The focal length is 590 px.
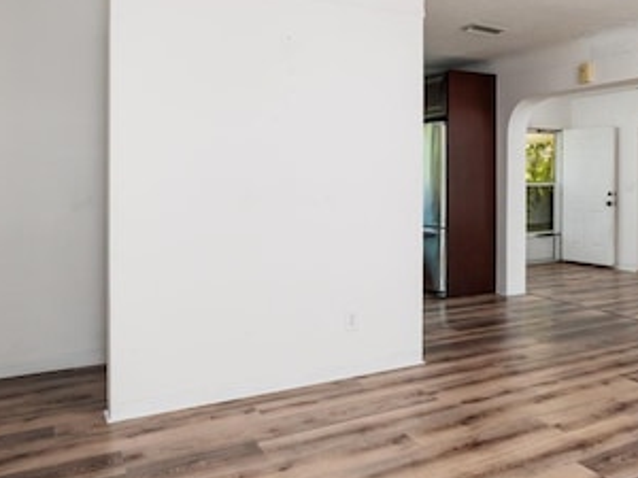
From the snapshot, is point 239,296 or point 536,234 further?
point 536,234

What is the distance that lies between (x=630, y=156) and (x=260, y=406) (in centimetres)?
665

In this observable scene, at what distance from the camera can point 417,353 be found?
4214 mm

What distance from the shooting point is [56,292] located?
4.48 metres

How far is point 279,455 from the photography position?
2.96m

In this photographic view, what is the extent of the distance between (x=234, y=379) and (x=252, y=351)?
0.59 feet

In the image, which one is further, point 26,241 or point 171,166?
point 26,241

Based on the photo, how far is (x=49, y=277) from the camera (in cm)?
446

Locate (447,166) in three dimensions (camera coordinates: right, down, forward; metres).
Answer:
(1.41, -0.79, 6.20)

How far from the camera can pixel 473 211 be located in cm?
635

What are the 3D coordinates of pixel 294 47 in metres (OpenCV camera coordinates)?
(-0.14, -1.21, 3.71)

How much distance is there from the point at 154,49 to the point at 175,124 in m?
0.42

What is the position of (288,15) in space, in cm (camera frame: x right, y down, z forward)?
(-18, -140, 368)

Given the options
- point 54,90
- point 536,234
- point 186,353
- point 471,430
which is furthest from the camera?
point 536,234

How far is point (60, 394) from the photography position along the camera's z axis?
4.02 metres

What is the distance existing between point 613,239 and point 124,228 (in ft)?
22.6

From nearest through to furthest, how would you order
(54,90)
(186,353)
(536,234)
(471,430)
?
(471,430) → (186,353) → (54,90) → (536,234)

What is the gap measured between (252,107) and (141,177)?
74cm

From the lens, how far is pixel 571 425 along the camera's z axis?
3004 millimetres

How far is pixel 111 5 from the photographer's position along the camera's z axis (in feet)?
10.9

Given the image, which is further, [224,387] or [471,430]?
[224,387]

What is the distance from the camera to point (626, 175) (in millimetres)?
7804

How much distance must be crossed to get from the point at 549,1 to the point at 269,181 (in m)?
2.45
